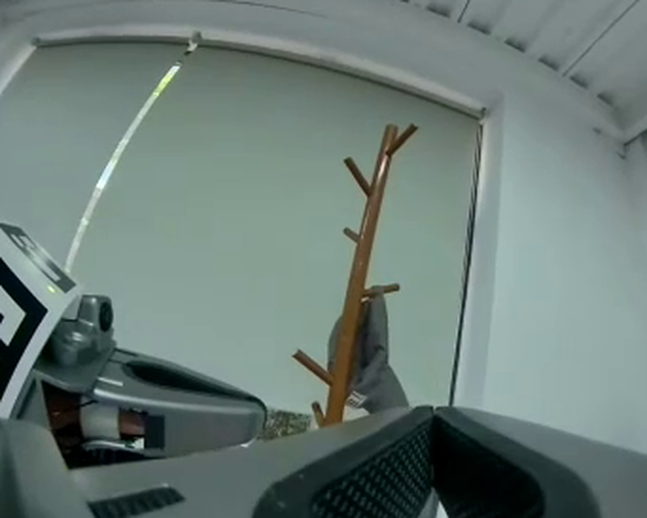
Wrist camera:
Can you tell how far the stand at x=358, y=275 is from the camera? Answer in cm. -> approximately 56.0 cm
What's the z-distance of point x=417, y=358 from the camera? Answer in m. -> approximately 1.069 m
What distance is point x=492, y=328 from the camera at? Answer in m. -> approximately 0.867 m
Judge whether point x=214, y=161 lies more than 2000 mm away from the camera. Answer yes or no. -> no
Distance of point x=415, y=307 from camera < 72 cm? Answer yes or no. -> no
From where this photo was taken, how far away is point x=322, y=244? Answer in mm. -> approximately 1220 mm
